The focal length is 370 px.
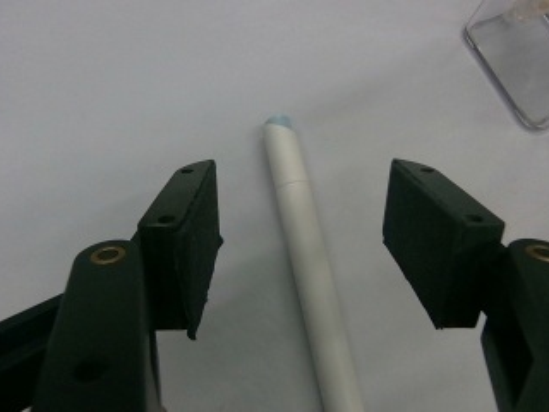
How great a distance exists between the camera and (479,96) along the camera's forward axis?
0.162m

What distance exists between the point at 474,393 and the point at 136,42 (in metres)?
0.194

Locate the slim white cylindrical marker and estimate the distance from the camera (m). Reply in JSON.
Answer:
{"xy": [302, 249], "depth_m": 0.131}

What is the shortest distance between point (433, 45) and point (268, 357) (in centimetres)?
15.3

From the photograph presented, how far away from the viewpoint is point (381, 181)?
0.150 metres

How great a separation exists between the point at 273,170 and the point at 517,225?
0.324 ft

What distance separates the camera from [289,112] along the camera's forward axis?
0.158 meters

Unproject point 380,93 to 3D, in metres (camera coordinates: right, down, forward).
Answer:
(0.046, -0.049, 0.161)

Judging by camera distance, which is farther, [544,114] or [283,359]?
[544,114]

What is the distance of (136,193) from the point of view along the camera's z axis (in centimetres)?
14.6

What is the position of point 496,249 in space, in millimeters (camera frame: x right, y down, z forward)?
(46, 9, 76)

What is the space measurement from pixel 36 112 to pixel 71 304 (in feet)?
0.419

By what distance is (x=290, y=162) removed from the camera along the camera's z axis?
0.139 meters

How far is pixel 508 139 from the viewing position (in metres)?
0.157

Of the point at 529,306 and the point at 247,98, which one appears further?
the point at 247,98

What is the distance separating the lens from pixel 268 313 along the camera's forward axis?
13.4cm

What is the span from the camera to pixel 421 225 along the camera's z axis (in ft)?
0.296
